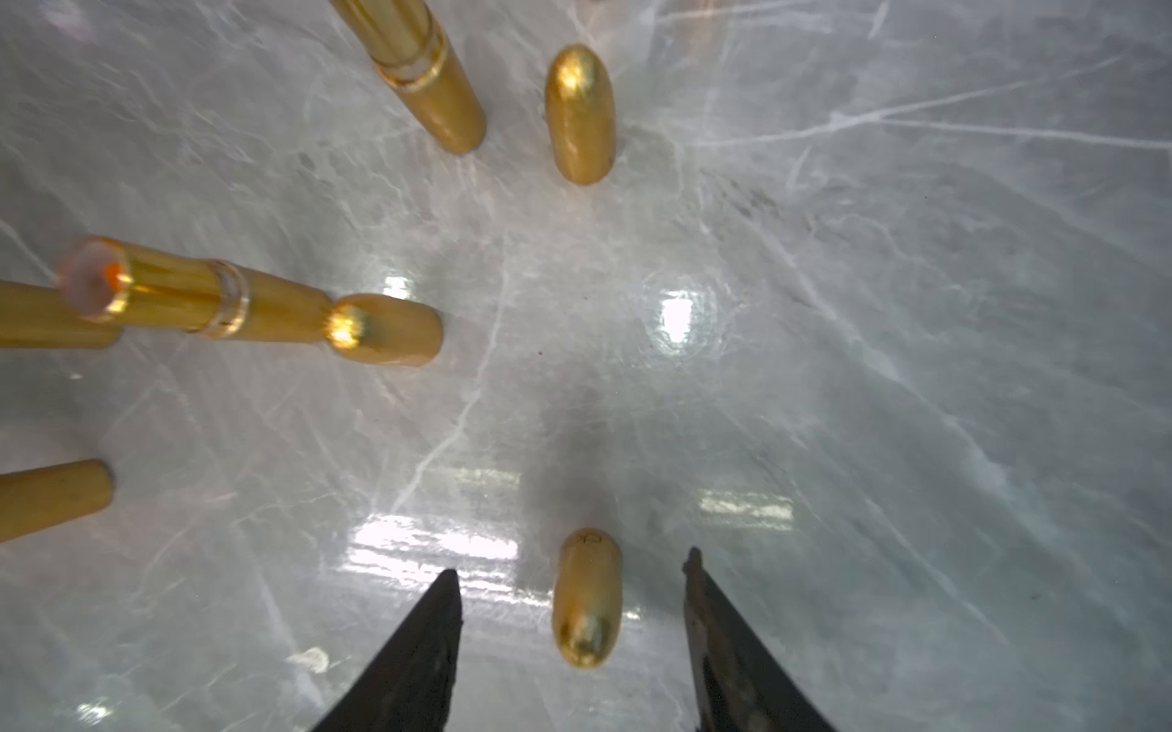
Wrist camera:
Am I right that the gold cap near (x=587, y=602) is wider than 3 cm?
nope
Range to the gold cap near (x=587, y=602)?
The gold cap near (x=587, y=602) sits about 9.7 cm away.
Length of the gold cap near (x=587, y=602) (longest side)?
Roughly 3.6 cm at its longest.
